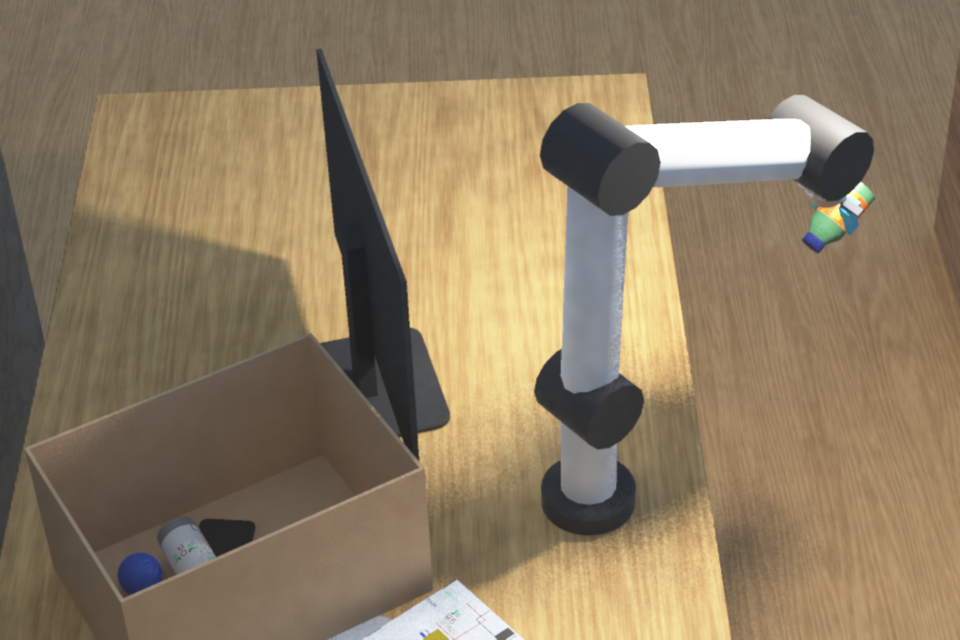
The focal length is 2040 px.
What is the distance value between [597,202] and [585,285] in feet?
0.488

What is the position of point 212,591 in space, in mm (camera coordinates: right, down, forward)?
(-315, 319, 2401)

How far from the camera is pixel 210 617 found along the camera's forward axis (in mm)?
2425

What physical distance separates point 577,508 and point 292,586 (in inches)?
16.39

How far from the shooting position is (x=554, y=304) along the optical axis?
3.046 metres

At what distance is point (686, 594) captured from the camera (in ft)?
8.542

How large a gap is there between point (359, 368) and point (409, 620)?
17.25 inches

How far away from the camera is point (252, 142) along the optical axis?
11.106 feet

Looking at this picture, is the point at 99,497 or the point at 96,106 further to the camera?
the point at 96,106

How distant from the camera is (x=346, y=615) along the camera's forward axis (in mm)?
2558

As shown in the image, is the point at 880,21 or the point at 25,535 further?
the point at 880,21

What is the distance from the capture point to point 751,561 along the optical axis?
350.9 centimetres

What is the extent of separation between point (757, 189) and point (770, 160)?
1.880 m

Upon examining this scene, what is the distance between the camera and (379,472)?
262.4cm

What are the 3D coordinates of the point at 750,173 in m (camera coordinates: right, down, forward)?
(0.324, -0.175, 2.444)

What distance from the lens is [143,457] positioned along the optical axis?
103.82 inches

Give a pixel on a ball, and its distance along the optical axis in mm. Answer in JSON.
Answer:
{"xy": [139, 572], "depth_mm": 2589}

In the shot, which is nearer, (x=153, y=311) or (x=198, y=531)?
(x=198, y=531)
